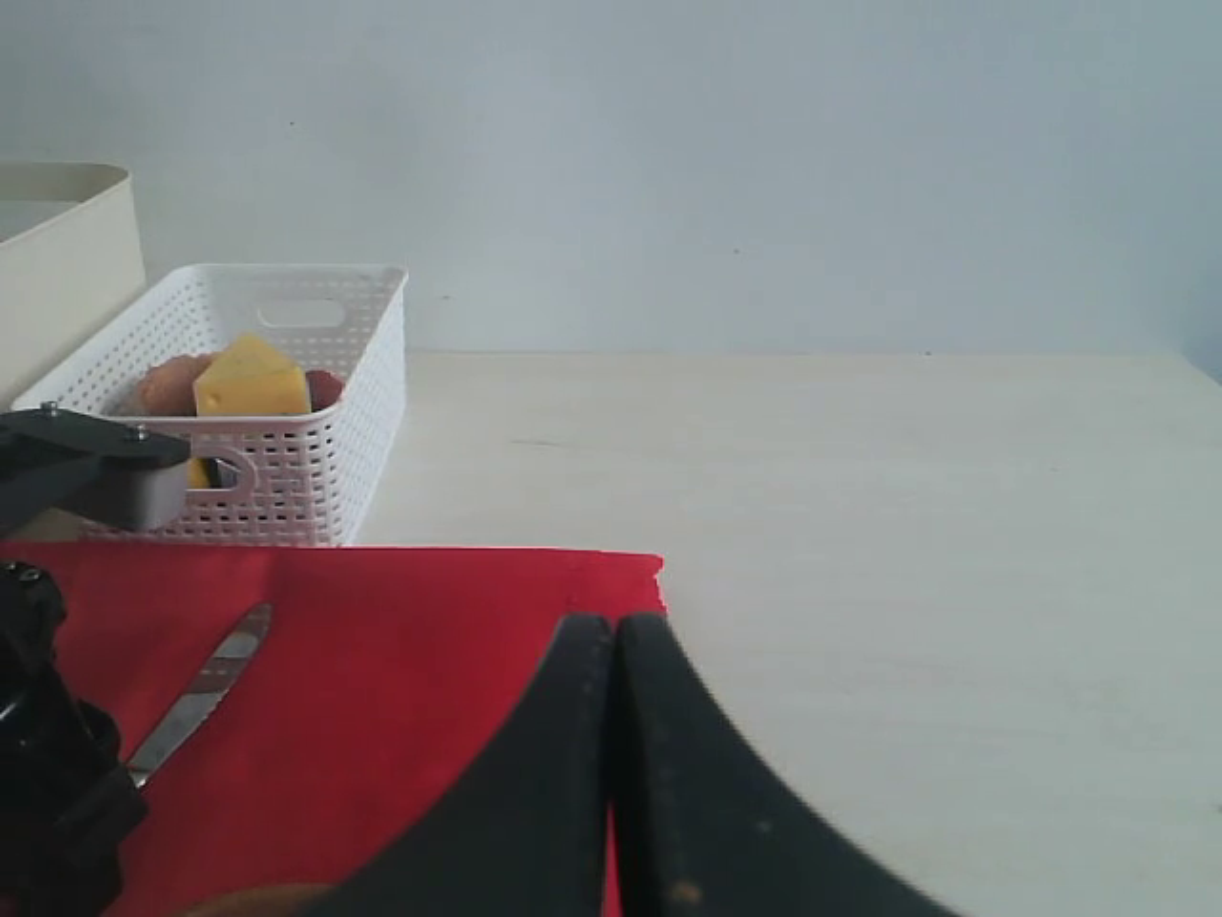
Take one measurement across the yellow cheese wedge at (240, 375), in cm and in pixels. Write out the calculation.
Physical size ≈ 4.9 cm
Edge pixels: (201, 375), (304, 375)
Apparent size = 304 - 201 = 103 px
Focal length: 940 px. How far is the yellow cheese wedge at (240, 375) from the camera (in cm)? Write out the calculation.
Distance from the camera = focal length * physical size / apparent size = 940 * 4.9 / 103 = 44.7 cm
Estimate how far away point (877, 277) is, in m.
0.68
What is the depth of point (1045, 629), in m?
0.43
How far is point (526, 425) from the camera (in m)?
0.60
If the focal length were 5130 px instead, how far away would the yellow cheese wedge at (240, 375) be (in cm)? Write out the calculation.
Distance from the camera = focal length * physical size / apparent size = 5130 * 4.9 / 103 = 244.0 cm
